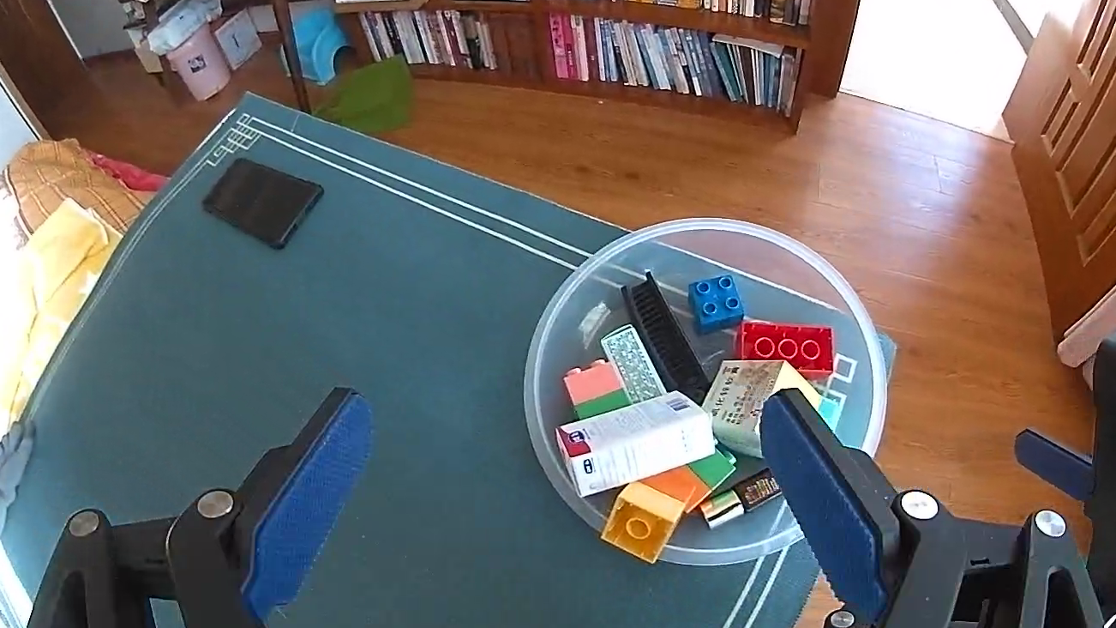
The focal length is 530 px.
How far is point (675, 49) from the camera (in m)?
1.463
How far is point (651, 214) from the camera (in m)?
1.340
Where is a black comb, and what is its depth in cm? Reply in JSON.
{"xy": [668, 348], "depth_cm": 32.1}
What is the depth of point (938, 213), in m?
1.227
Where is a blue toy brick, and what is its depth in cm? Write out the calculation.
Position in the image: (716, 301)
Opposite edges: (710, 278), (722, 328)
Apparent size = sqrt((722 - 710)^2 + (328 - 278)^2) = 51 px
Physical size: about 3.5 cm
Distance = focal length * physical size / apparent size = 530 * 3.5 / 51 = 36.4 cm
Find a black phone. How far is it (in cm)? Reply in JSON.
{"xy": [263, 201], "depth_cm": 48.0}
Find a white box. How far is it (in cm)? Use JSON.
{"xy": [639, 441], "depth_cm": 24.7}
